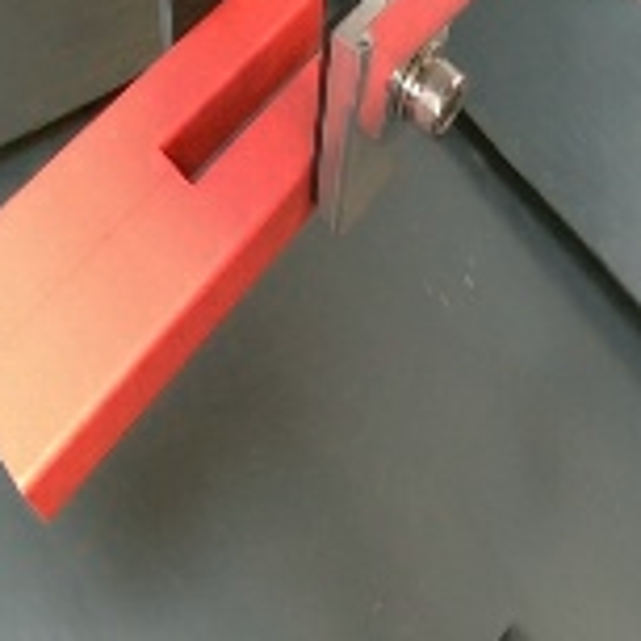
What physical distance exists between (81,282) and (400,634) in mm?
134

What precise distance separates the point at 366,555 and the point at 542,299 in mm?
108

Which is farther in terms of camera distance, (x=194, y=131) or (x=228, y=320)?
(x=228, y=320)

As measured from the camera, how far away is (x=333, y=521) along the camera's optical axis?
215 millimetres

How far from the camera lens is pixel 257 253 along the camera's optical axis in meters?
0.127

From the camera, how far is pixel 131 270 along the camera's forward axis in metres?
0.117

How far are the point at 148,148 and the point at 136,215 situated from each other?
0.041 ft

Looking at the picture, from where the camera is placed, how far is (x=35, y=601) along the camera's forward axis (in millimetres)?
188

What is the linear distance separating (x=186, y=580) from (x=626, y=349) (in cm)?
17.5

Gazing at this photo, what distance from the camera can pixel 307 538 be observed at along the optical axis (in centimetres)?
21.1

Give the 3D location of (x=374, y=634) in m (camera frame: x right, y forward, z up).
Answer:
(0.015, 0.204, -0.069)

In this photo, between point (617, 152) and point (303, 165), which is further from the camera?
point (617, 152)

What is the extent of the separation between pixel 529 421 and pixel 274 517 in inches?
3.75

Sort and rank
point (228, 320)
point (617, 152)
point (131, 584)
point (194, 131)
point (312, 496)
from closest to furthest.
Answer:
point (194, 131)
point (131, 584)
point (312, 496)
point (228, 320)
point (617, 152)

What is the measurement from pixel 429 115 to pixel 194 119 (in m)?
0.050

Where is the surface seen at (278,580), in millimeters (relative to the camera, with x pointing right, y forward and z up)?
(-13, 204, -59)

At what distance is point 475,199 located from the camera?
281mm

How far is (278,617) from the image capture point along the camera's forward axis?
0.656ft

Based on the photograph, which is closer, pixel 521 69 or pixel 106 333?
pixel 106 333

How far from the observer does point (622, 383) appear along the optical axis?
0.256 m

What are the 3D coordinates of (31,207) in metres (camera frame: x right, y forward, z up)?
(-0.056, 0.121, 0.016)

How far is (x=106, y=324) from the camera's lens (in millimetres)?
113

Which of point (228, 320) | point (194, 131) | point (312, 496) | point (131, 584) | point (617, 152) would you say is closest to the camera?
point (194, 131)
